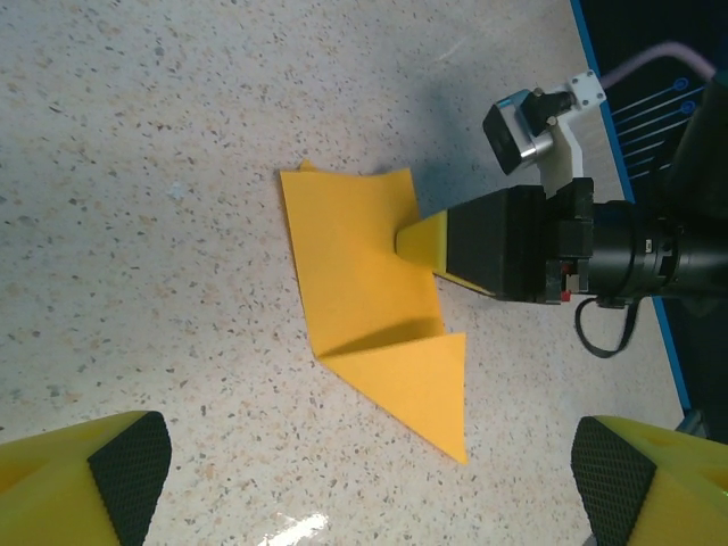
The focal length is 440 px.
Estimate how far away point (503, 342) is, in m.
0.346
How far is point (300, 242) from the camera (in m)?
0.237
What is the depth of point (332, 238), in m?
0.251
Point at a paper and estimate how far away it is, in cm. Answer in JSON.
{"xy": [370, 302], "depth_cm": 26.0}
